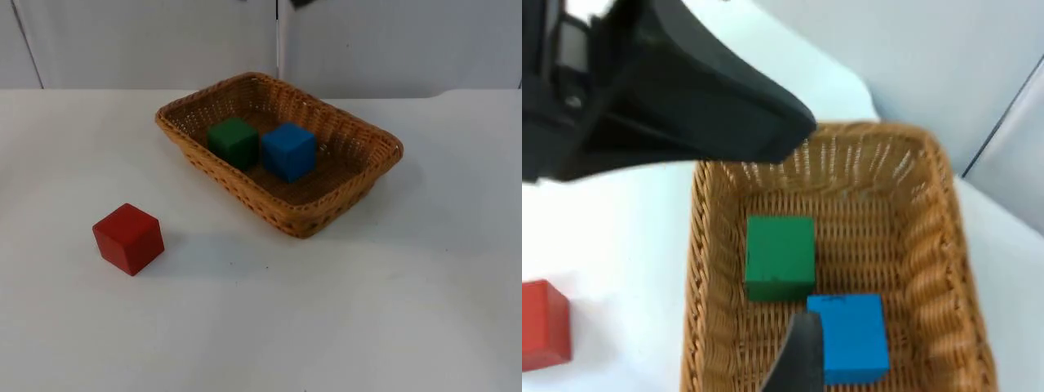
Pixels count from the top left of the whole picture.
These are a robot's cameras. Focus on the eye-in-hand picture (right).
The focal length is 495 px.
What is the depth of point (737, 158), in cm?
15.3
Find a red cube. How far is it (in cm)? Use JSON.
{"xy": [542, 324], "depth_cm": 33.7}
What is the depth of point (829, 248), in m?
0.412
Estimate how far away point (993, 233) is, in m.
0.435
